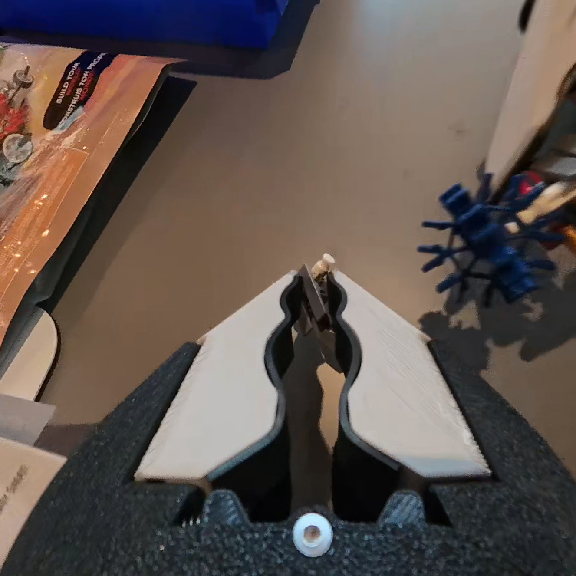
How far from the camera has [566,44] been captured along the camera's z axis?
9.6 centimetres

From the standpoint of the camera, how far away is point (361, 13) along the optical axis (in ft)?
0.848

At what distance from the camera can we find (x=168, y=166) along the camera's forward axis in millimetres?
244

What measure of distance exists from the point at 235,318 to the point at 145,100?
0.193 m

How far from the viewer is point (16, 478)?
88mm

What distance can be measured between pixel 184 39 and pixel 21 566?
1.054ft

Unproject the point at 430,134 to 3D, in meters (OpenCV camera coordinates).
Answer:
(0.087, -0.091, 0.209)

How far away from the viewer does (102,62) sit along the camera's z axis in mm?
261

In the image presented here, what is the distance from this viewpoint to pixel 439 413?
0.070 meters

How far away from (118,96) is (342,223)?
0.166 m

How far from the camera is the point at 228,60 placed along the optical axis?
26.9 centimetres

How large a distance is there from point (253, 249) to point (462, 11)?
0.710 ft

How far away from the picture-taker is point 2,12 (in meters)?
0.322

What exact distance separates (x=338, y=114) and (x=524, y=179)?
15.8 centimetres

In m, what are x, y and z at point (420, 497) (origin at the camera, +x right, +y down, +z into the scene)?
(0.024, 0.037, 0.057)

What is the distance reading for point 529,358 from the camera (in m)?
0.150

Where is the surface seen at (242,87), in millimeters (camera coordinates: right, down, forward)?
(-29, -137, 256)
